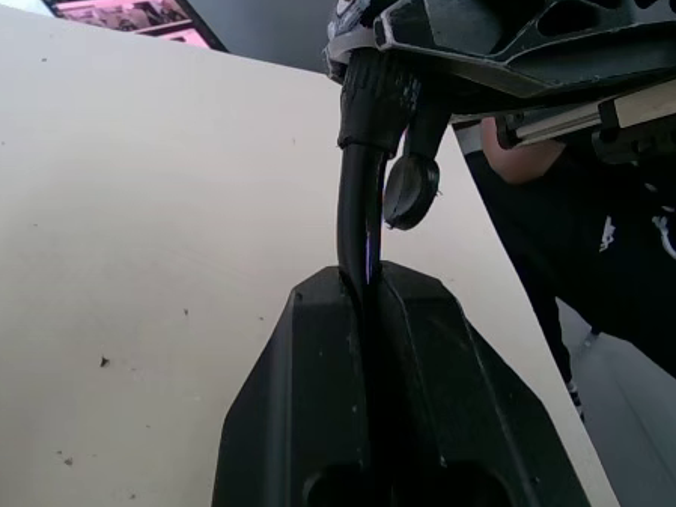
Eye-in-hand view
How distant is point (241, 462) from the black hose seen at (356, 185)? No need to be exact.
5 cm.
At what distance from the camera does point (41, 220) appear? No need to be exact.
25 cm.
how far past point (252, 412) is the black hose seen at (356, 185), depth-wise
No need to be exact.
3 cm.
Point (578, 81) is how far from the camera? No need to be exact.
9 cm.
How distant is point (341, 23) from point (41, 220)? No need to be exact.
20 cm.
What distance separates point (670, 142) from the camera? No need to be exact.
12 cm.
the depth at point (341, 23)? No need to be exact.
9 cm.
